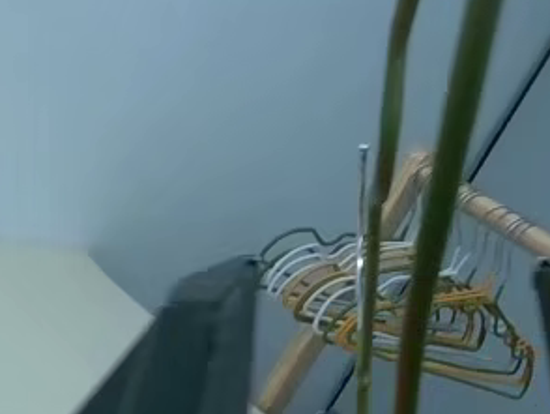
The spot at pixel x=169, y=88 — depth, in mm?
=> 851 mm.
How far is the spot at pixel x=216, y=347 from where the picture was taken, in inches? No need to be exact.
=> That's 3 in.
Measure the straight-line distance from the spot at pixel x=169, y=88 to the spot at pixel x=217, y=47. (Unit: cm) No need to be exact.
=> About 8 cm, straight-line.
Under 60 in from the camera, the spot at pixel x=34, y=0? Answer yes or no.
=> Yes
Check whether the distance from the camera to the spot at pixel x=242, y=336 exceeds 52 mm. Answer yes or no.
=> Yes
